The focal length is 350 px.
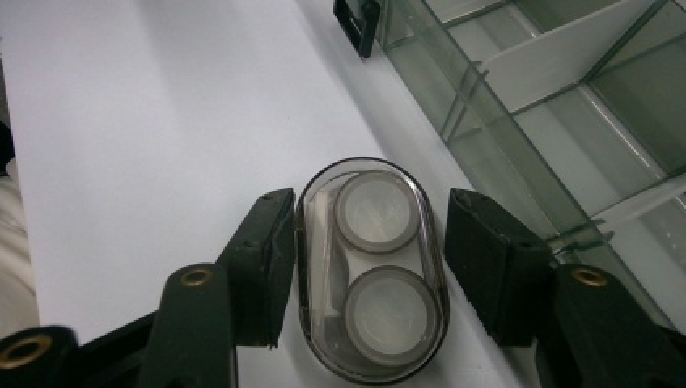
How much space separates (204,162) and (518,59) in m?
0.109

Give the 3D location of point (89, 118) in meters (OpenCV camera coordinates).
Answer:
(-0.101, -0.030, 0.139)

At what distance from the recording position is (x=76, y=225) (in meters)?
0.123

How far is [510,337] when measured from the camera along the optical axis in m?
0.071

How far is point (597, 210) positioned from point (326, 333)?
0.100 metres

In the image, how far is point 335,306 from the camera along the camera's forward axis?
3.76 inches

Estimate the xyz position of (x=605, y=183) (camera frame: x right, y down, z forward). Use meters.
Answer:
(0.093, -0.004, 0.123)

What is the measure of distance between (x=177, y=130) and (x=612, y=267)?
14.0 centimetres

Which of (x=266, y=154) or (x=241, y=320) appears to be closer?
(x=241, y=320)

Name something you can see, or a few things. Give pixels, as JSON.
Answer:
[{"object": "small clear oval case", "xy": [371, 270]}]

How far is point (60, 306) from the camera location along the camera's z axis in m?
0.113

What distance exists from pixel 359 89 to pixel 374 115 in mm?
13

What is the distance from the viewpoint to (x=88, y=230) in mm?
122

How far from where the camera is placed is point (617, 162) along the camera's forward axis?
0.125 m

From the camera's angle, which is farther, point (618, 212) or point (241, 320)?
point (618, 212)

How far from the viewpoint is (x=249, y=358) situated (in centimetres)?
10.6

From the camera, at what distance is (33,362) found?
0.162 feet

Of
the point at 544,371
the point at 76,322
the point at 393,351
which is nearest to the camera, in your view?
the point at 544,371
